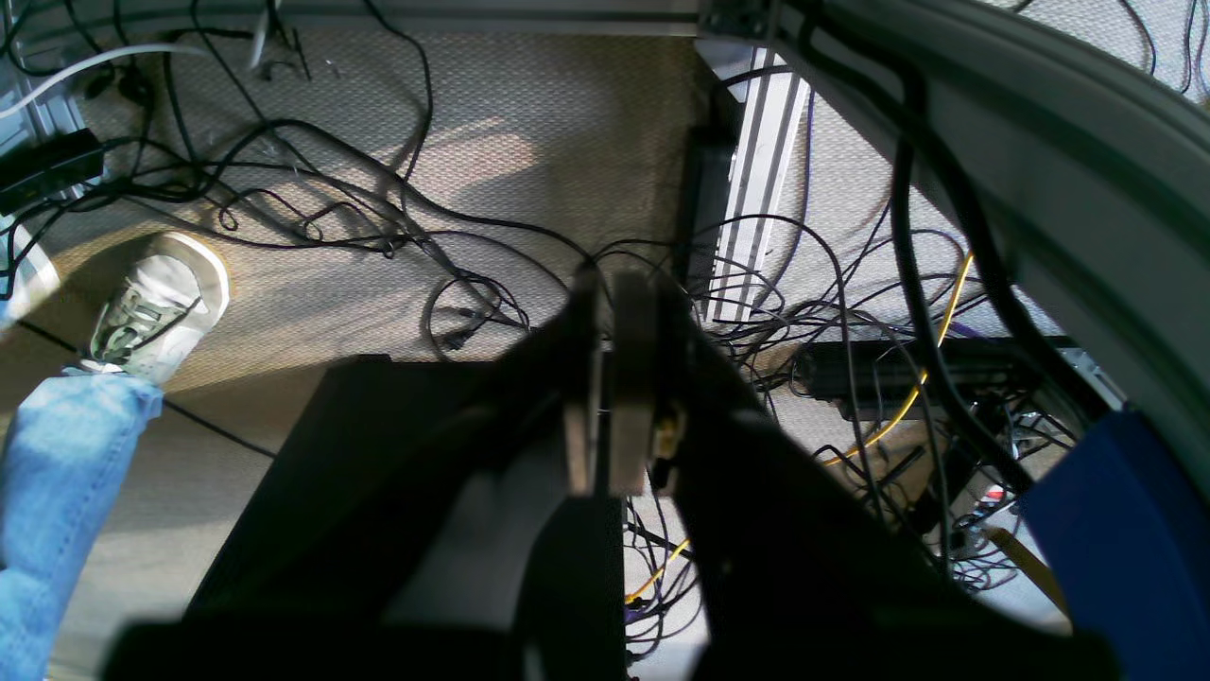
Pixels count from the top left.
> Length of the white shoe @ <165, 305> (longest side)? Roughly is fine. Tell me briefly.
Looks like 189 mm.
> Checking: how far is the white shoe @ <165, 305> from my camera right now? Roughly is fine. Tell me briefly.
The depth is 654 mm.
